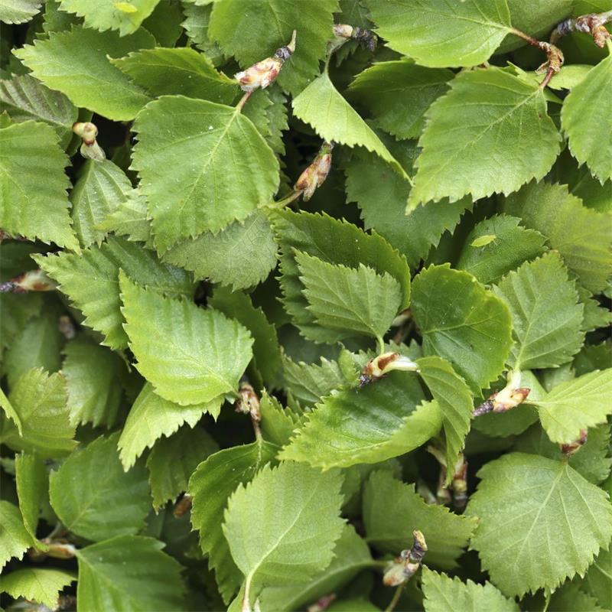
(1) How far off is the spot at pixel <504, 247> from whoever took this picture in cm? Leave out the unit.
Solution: 26.3
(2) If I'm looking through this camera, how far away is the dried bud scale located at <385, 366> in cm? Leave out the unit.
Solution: 25.7
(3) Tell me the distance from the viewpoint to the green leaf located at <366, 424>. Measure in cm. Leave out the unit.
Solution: 26.1
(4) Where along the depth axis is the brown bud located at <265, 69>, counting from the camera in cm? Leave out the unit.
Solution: 25.2
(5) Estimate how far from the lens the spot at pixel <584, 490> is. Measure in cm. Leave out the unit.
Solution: 26.4
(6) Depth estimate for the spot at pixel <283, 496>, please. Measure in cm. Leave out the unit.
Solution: 26.1
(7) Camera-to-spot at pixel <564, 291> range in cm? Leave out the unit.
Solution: 26.2
